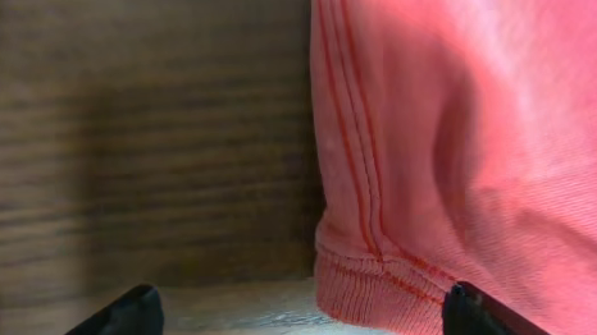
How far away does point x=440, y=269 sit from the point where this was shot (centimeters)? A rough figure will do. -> 12
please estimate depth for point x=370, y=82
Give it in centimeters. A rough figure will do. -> 11
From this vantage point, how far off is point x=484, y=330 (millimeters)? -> 77
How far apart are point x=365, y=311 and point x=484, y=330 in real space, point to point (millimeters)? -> 41
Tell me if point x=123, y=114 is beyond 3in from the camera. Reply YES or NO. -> YES
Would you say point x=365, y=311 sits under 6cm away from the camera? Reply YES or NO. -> NO
